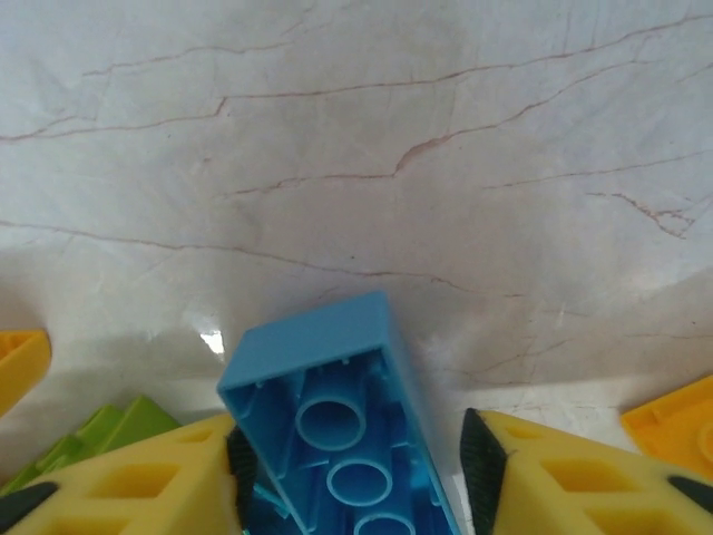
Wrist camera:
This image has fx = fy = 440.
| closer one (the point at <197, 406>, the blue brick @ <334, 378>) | blue brick @ <334, 378> |
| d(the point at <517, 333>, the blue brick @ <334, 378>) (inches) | 1.7 |
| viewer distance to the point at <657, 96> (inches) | 3.0 |
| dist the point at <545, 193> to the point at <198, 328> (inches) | 3.1 |
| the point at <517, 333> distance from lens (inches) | 3.8 |
